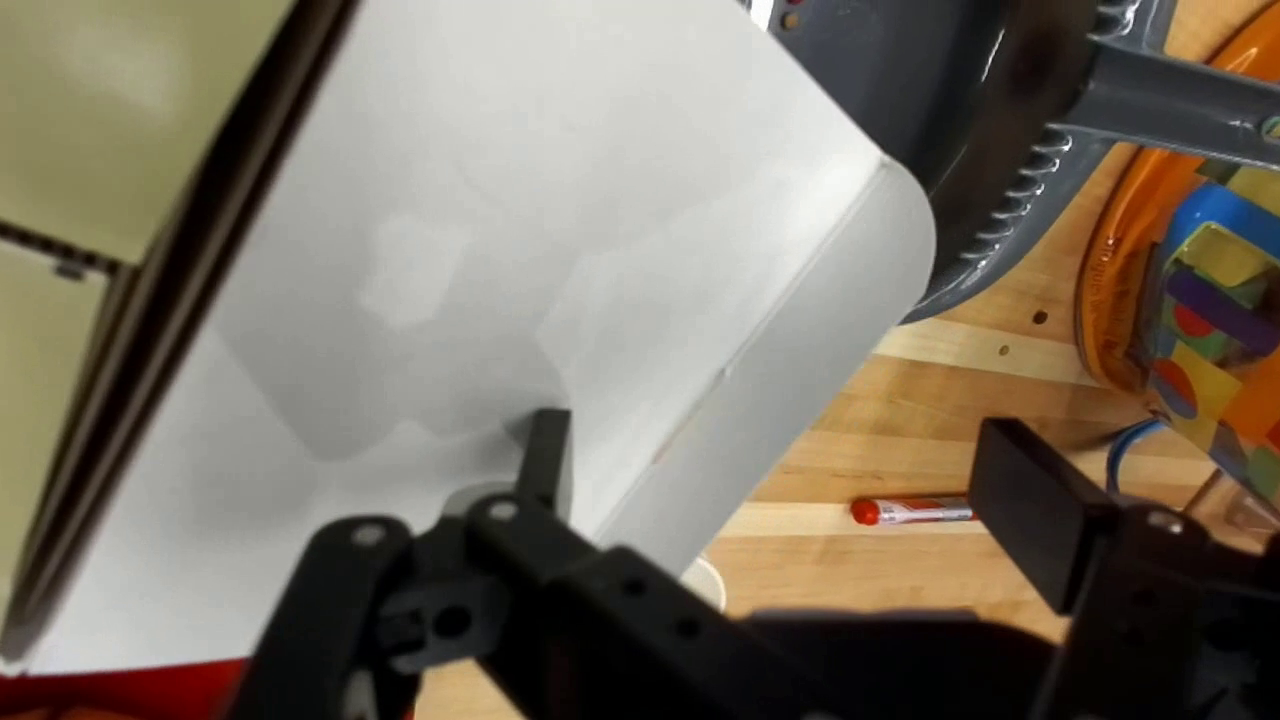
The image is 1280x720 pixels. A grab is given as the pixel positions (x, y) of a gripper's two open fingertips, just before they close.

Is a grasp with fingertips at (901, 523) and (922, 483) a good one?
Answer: Yes

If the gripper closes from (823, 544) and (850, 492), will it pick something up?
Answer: No

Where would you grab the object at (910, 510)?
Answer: [[892, 536], [927, 469]]

